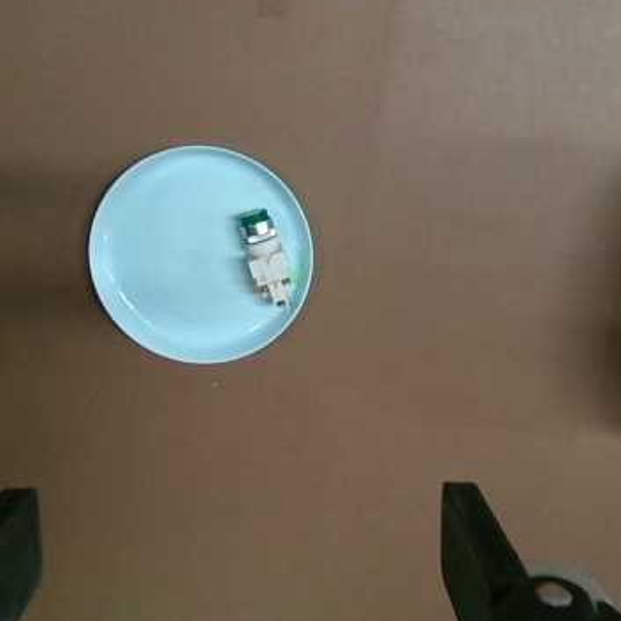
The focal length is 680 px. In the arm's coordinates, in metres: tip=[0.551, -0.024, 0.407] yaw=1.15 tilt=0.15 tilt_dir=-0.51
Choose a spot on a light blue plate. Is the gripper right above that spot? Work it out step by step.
Light blue plate: pixel (169, 271)
Spot straight below the gripper: (280, 204)
Error right in the image ≈ -0.095 m
Error up in the image ≈ -0.055 m
Image right, in the arm's axes = (cos(yaw), sin(yaw)) = (cos(1.15), sin(1.15)) = (0.408, 0.913)
Image up, in the arm's axes = (-sin(yaw), cos(yaw)) = (-0.913, 0.408)
Move = error right × image right + error up × image up = -0.095 × (0.408, 0.913) + (-0.055) × (-0.913, 0.408) = (0.011, -0.109) m
Goal = tip + move = (0.551, -0.024) + (0.011, -0.109) = (0.562, -0.133) m
Distance to move = √(0.011² + (-0.109)²) = 0.110 m
Lined up (within 0.02 m)? 0.110 ≥ 0.02, so no
